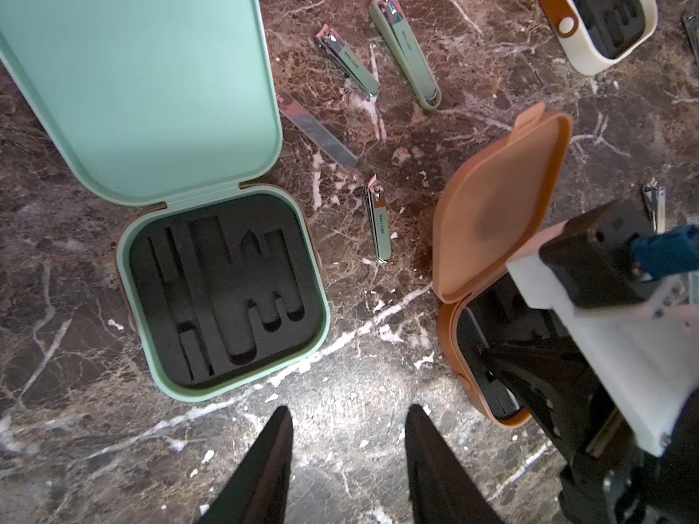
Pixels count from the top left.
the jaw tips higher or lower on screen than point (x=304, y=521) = Higher
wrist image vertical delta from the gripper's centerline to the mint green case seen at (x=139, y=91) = Up by 9.0 centimeters
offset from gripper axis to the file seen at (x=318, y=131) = Left by 2.0 centimeters, up by 6.6 centimeters
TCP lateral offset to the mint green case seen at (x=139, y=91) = Left by 10.1 centimeters
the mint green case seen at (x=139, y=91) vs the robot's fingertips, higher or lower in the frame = Higher
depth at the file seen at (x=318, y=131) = 21.4 centimeters
